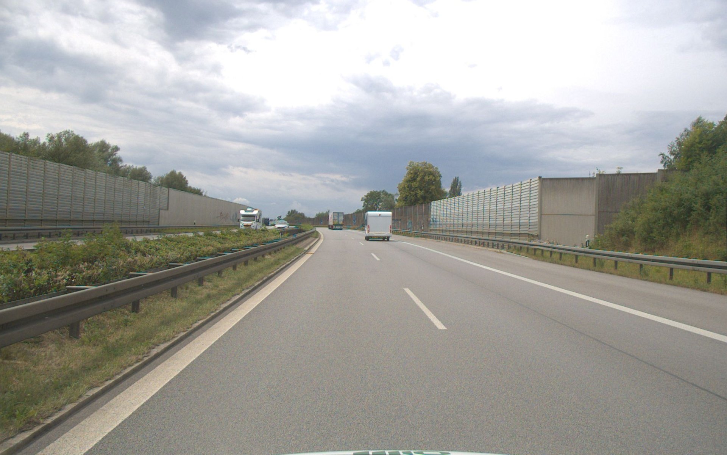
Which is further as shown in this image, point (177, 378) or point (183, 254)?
point (183, 254)

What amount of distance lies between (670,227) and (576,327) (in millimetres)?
20045

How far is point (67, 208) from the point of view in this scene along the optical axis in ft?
134

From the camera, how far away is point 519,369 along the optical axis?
22.0 ft

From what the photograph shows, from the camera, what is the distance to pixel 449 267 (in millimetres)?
23807

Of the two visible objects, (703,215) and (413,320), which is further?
(703,215)

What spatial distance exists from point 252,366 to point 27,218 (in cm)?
3432

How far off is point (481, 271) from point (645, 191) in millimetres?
15776

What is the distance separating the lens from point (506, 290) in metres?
15.3

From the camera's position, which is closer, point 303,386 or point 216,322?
point 303,386

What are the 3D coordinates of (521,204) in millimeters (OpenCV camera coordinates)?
(9773, -1207, 39266)

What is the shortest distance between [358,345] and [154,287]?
300 centimetres

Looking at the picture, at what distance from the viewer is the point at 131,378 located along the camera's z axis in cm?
603

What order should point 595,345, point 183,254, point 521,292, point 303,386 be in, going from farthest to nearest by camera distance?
1. point 521,292
2. point 183,254
3. point 595,345
4. point 303,386

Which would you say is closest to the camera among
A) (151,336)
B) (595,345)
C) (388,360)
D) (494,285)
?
(388,360)

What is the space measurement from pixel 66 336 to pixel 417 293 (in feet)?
28.0

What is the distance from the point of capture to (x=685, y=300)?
13.5 meters

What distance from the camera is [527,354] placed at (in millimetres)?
7523

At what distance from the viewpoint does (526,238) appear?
121 feet

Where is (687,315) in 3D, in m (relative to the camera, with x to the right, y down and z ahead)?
(5.71, 1.57, 11.00)

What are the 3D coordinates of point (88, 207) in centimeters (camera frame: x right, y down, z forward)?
(-2033, -113, 4415)

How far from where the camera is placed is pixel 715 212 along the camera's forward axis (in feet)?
78.7

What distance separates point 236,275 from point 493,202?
3353 centimetres
